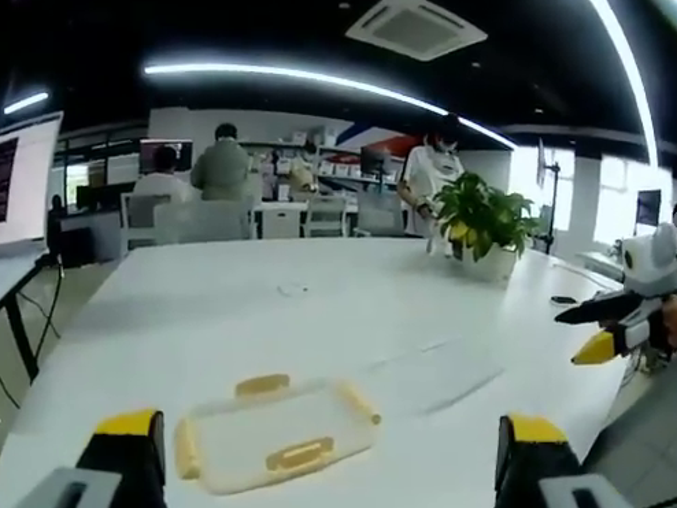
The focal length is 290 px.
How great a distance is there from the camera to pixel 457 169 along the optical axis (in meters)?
1.69

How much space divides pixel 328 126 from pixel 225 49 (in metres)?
3.26

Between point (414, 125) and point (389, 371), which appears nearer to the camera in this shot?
point (389, 371)

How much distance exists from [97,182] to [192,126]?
2.20 meters

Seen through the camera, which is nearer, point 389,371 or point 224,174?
point 389,371

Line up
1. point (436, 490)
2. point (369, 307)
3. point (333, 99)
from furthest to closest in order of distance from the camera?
point (333, 99) → point (369, 307) → point (436, 490)

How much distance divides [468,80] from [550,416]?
478.5cm

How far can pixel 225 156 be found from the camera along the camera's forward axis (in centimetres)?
228.9

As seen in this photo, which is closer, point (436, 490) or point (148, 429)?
point (148, 429)

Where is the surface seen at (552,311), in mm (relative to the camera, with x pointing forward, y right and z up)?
(602, 573, -136)

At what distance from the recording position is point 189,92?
4.44 metres

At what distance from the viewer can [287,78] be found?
4454 millimetres

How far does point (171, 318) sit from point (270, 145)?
5.71m

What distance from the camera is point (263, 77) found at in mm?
4348

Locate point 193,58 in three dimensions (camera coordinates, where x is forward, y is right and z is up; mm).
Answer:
(3129, -2071, 2955)

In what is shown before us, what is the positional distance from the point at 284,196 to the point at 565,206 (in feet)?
17.20

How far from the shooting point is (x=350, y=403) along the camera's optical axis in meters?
0.29

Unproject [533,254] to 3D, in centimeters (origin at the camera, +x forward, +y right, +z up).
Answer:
(152.9, 123.5, 3.1)

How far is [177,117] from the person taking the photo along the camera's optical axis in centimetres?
466.8

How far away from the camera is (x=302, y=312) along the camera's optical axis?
51.9 cm

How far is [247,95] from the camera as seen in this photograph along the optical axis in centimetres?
495.6

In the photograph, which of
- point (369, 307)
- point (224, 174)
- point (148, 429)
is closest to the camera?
point (148, 429)

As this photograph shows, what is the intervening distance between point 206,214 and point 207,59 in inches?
136.93
